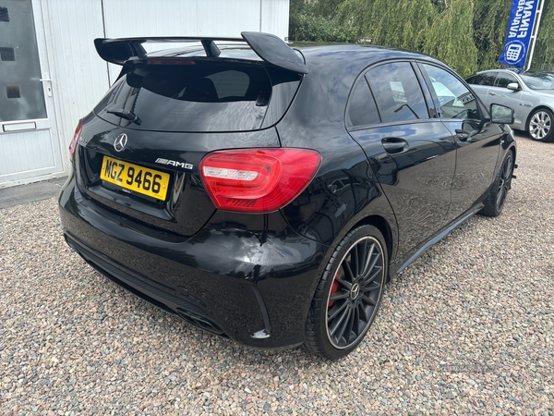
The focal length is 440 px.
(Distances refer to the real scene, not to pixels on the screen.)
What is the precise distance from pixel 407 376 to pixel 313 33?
17459 millimetres

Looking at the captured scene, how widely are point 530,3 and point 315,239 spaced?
48.2 feet

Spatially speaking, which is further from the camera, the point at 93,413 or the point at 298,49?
the point at 298,49

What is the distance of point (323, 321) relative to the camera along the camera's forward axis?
2.11 meters

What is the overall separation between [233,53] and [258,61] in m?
0.21

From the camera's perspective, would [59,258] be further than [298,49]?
Yes

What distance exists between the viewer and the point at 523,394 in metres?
2.16

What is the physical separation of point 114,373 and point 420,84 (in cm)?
258

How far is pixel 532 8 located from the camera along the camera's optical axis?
13008 millimetres

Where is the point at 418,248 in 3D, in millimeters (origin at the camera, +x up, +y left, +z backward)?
(-278, -981, -3020)

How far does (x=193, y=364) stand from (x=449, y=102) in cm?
261

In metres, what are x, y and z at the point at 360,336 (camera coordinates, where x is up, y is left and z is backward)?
(-0.72, -0.46, -2.42)

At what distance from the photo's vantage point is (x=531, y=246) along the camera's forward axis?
156 inches

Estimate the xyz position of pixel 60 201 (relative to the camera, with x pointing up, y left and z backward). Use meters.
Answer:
(0.04, 1.30, -2.61)

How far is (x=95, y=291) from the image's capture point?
289cm

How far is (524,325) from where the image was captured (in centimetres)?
273

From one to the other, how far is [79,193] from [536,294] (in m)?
3.12

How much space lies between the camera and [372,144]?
2.31m

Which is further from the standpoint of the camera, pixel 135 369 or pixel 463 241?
pixel 463 241

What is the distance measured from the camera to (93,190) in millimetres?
2346

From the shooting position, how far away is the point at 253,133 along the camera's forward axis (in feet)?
6.17

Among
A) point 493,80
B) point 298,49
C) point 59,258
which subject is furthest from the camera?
point 493,80

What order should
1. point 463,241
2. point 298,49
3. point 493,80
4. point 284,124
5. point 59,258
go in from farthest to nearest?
1. point 493,80
2. point 463,241
3. point 59,258
4. point 298,49
5. point 284,124
